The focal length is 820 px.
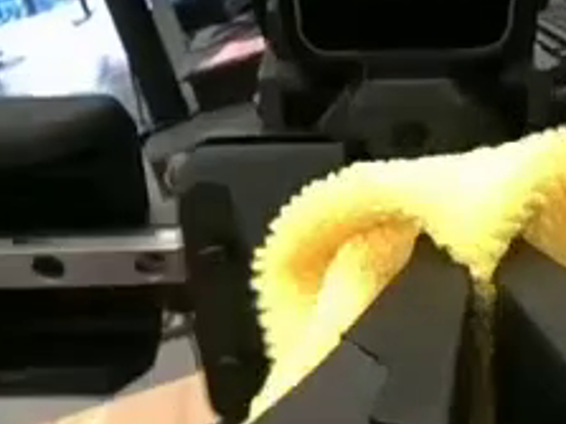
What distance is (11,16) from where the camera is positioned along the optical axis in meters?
5.243

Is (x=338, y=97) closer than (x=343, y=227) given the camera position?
No

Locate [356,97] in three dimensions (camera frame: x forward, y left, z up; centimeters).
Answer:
(16.0, -1.5, 2.2)

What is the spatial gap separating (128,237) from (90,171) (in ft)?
0.048

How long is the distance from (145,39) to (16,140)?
2.925 ft

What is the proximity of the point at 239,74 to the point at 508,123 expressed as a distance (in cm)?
86.3

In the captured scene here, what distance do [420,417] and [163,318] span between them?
0.416 ft

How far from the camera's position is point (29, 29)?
5.188 metres

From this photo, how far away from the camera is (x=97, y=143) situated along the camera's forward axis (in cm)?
15.5

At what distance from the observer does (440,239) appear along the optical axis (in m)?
0.095

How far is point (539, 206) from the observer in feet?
0.318

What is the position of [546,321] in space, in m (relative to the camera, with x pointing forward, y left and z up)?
(0.078, -0.026, -0.011)

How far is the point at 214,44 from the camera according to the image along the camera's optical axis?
1.079 m

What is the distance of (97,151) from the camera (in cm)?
15.9

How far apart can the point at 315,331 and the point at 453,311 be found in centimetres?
2.5

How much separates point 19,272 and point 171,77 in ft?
2.900

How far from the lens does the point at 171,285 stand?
17.4 cm

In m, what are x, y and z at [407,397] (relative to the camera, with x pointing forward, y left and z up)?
(0.065, -0.010, -0.014)

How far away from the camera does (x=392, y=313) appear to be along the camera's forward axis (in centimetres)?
8.0
